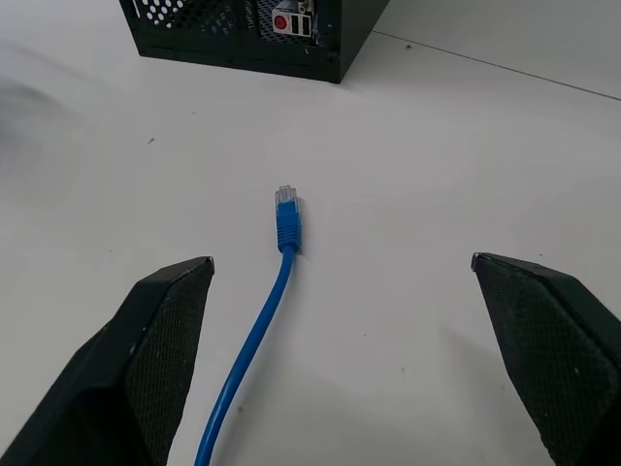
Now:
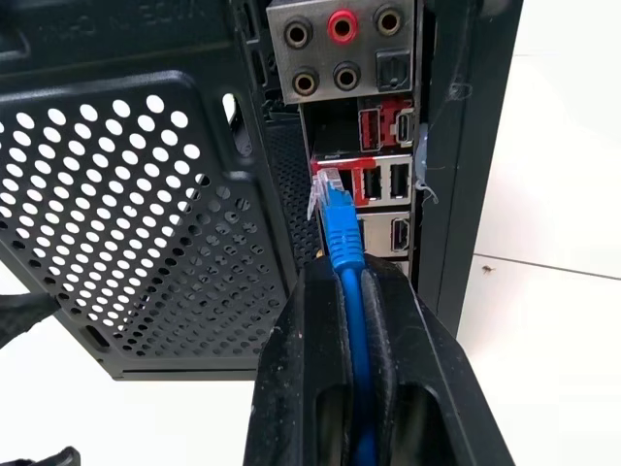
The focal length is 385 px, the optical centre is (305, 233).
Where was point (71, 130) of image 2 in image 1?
out of view
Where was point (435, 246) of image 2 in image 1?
out of view
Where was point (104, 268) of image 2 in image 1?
out of view
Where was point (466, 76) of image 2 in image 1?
out of view
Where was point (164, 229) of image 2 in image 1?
out of view
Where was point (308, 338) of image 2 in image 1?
on the gripper
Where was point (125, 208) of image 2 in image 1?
out of view
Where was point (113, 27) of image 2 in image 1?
out of view
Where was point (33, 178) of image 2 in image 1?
out of view
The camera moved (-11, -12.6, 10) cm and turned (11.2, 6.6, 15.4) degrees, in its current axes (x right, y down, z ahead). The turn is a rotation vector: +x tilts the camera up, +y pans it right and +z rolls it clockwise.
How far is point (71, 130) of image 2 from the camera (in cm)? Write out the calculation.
Same point in image 1: out of view, so can't triangulate
Depth by eye ~ 11.7 cm
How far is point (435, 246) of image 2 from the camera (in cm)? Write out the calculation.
Same point in image 1: out of view, so can't triangulate
Depth by eye ~ 14.1 cm
